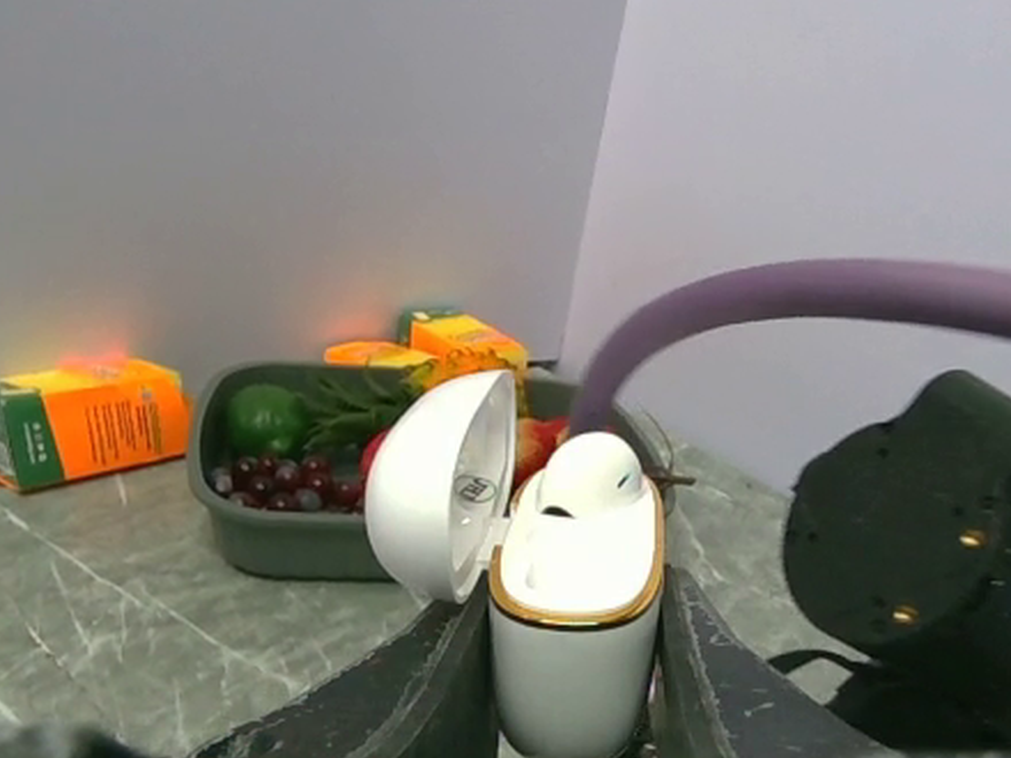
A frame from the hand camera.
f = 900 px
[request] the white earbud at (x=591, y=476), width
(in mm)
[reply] 15
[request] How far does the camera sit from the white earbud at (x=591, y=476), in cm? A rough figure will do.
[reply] 13
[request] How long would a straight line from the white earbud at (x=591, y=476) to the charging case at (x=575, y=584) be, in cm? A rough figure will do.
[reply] 2
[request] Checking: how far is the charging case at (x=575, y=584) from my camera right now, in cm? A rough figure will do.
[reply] 11
